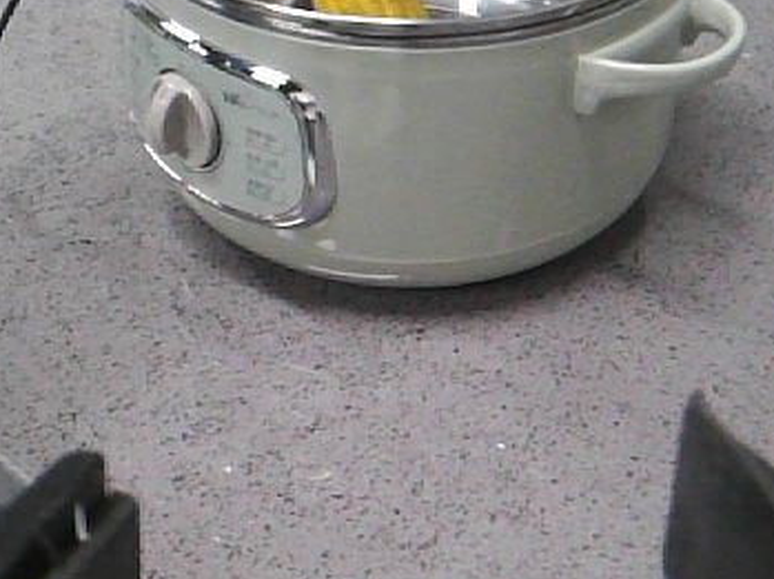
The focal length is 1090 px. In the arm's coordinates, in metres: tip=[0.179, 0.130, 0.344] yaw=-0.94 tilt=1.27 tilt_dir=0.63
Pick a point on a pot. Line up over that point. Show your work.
Pot: at (453, 147)
Going straight down, the gripper lands: below the picture
Gap right in the picture ≈ 0.023 m
Gap up in the picture ≈ 0.260 m
Picture right, in the arm's axes = (cos(yaw), sin(yaw)) = (cos(-0.94), sin(-0.94)) = (0.590, -0.808)
Picture up, in the arm's axes = (-sin(yaw), cos(yaw)) = (0.808, 0.590)
Move = gap right * picture right + gap up * picture up = 0.023 * (0.590, -0.808) + 0.260 * (0.808, 0.590) = (0.224, 0.135) m
Goal = tip + move = (0.179, 0.130) + (0.224, 0.135) = (0.403, 0.265) m
Length of the move = sqrt(0.224^2 + 0.135^2) = 0.262 m
Lined up before the move (within 0.02 m)? 0.262 >= 0.02, so no
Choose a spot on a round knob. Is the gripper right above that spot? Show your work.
Round knob: at (182, 127)
Going straight down, the gripper lands: below the picture
Gap right in the picture ≈ -0.081 m
Gap up in the picture ≈ 0.283 m
Picture right, in the arm's axes = (cos(yaw), sin(yaw)) = (cos(-0.94), sin(-0.94)) = (0.590, -0.808)
Picture up, in the arm's axes = (-sin(yaw), cos(yaw)) = (0.808, 0.590)
Move = gap right * picture right + gap up * picture up = -0.081 * (0.590, -0.808) + 0.283 * (0.808, 0.590) = (0.181, 0.232) m
Goal = tip + move = (0.179, 0.130) + (0.181, 0.232) = (0.360, 0.362) m
Length of the move = sqrt(0.181^2 + 0.232^2) = 0.294 m
Lined up (within 0.02 m)? 0.294 >= 0.02, so no
